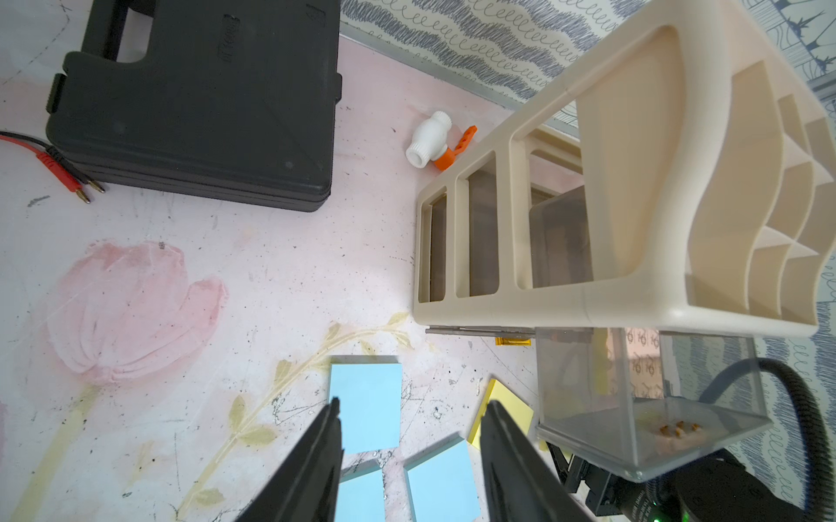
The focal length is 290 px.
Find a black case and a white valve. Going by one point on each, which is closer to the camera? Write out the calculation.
Black case: at (210, 120), depth ≈ 23.0 cm
White valve: at (428, 147), depth ≈ 37.0 cm
Comparison: 23.0 < 37.0
Answer: black case
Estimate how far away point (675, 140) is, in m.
0.137
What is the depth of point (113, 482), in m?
0.215
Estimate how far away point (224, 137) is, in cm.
23.3
